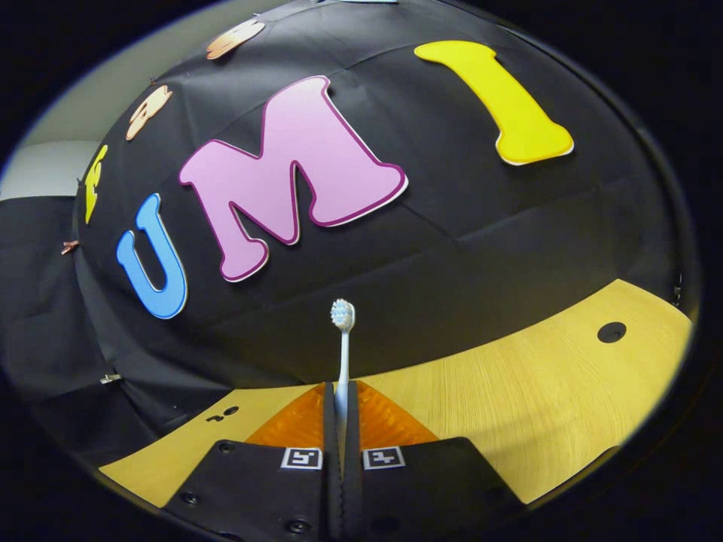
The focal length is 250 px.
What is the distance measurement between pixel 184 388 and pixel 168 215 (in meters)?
0.672

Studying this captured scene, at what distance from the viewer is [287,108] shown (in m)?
0.300

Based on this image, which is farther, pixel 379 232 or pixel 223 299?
pixel 223 299

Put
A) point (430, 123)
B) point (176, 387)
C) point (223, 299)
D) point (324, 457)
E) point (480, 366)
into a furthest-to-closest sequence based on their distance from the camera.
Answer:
point (176, 387)
point (223, 299)
point (480, 366)
point (430, 123)
point (324, 457)

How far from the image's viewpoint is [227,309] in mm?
445

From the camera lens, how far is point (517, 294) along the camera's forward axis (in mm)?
340

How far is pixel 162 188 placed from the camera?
0.375 m

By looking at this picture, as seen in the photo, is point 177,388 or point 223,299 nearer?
point 223,299

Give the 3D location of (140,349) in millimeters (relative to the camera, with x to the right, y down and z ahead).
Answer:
(-798, 323, 560)

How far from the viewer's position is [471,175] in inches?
11.45

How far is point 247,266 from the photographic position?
395mm

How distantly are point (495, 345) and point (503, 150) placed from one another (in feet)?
1.168

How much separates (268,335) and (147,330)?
0.507 m

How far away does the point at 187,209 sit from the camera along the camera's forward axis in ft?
1.244

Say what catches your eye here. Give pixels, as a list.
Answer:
- toothbrush [343, 338]
- desk [533, 376]

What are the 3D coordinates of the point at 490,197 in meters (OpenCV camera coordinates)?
(0.185, -0.118, 0.295)

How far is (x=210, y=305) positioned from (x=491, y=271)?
54.2 centimetres

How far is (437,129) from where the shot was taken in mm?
278
